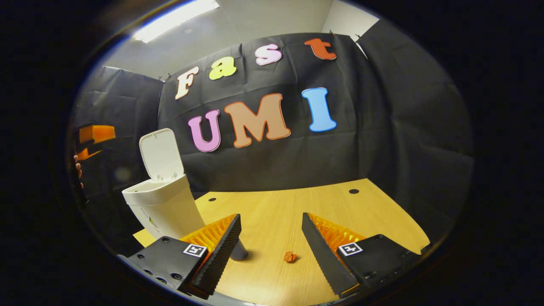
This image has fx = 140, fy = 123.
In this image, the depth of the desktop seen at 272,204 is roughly 67.1 cm.
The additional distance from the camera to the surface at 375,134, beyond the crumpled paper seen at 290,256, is 38.0 cm.
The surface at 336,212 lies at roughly 47.6 cm from the camera.
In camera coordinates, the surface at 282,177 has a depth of 86.4 cm.
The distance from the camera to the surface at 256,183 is 91.6 cm.
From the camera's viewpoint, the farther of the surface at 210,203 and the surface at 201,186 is the surface at 201,186.
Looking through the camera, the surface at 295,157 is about 82.0 cm away.
